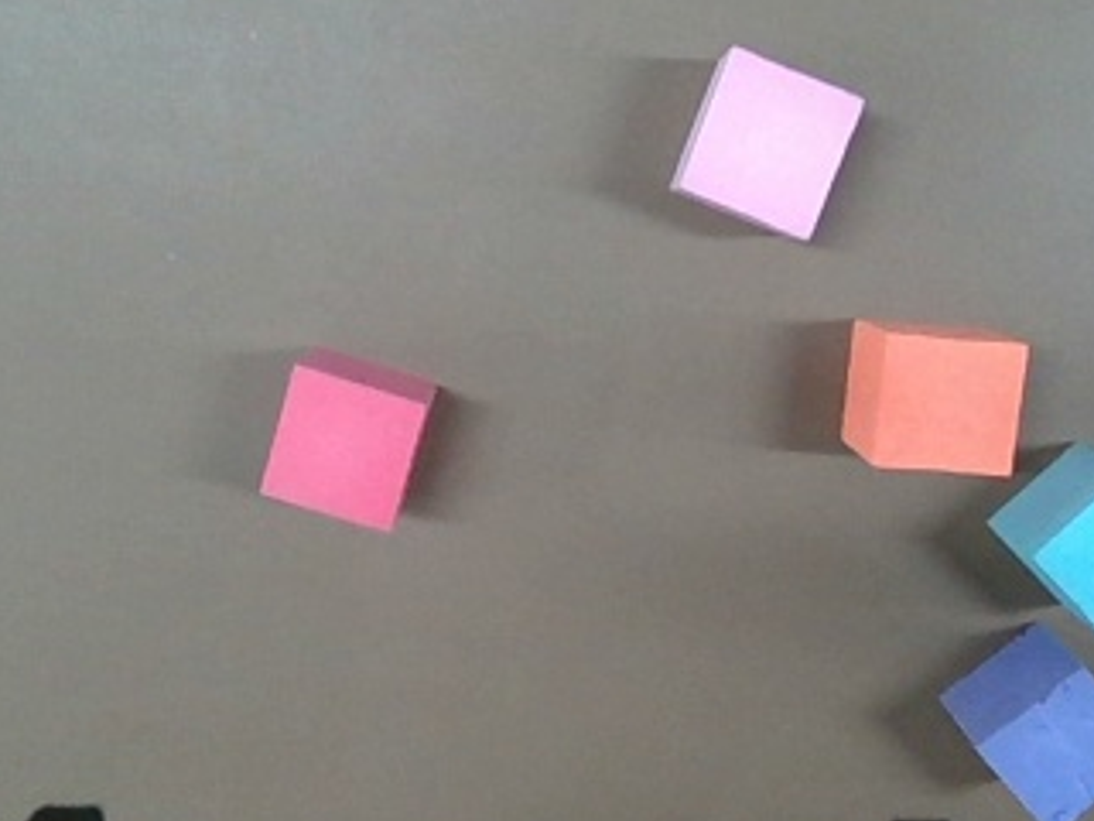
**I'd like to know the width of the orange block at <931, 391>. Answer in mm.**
73

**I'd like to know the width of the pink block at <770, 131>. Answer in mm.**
62

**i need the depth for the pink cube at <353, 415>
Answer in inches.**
22.3

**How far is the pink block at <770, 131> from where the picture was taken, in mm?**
553

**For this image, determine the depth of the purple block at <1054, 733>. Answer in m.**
0.599

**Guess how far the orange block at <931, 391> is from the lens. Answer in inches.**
22.5

